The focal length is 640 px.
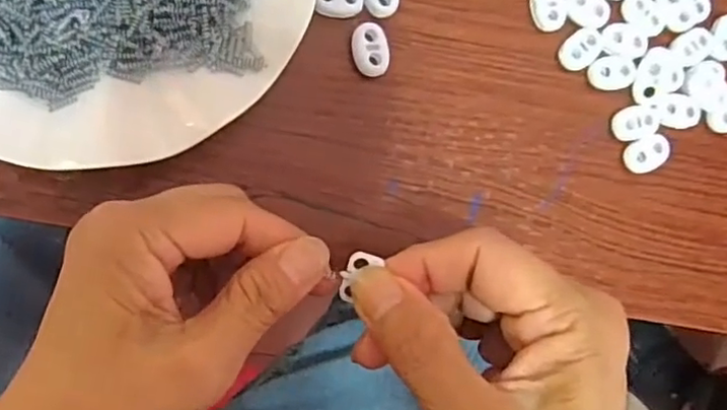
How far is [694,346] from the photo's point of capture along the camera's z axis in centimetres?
95.7

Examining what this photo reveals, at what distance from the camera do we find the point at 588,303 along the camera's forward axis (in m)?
0.204

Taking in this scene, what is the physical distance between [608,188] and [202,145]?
0.191m

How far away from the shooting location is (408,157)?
290 mm

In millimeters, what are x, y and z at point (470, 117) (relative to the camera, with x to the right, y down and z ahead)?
(48, -39, 302)

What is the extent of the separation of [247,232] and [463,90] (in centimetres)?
13.8

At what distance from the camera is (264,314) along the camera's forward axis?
0.204 meters

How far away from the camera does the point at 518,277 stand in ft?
0.692

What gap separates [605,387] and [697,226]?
6.36 inches

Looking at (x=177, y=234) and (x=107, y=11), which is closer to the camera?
(x=177, y=234)

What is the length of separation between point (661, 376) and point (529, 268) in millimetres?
749

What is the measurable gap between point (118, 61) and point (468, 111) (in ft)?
0.508

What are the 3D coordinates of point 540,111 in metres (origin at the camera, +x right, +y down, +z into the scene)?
(0.081, -0.043, 0.312)

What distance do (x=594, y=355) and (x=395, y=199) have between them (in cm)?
11.3

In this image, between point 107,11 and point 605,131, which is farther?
point 605,131

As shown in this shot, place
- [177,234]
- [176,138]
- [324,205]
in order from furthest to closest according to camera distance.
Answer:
[324,205] → [176,138] → [177,234]

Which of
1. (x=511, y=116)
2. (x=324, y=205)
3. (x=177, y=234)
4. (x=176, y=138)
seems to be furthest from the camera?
(x=511, y=116)

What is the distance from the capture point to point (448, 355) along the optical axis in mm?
197

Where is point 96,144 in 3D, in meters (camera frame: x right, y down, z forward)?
(-0.099, -0.023, 0.230)

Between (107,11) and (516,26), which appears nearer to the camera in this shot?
(107,11)

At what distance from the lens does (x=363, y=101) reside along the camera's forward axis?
0.288 metres

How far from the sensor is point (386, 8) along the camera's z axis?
0.288 m

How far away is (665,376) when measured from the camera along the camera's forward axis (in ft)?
2.795
